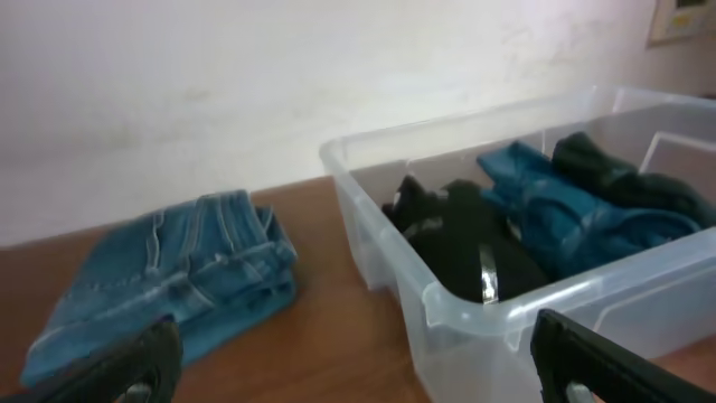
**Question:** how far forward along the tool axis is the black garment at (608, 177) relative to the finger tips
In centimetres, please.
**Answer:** 26.5 centimetres

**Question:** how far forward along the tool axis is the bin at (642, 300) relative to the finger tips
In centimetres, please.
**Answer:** 9.9 centimetres

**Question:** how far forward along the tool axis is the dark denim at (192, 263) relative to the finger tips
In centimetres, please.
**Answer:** 21.5 centimetres

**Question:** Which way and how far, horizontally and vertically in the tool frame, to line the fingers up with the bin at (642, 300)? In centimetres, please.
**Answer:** 17.2 centimetres to the right and 7.7 centimetres down

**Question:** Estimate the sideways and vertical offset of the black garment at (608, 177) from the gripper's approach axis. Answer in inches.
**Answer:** 9.8 inches to the right and 2.5 inches down

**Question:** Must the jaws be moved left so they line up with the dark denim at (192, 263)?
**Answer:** yep

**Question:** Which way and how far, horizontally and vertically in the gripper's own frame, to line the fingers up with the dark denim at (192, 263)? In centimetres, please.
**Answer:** 16.0 centimetres to the left and 13.4 centimetres down

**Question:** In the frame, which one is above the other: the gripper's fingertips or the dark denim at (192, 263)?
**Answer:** the dark denim at (192, 263)

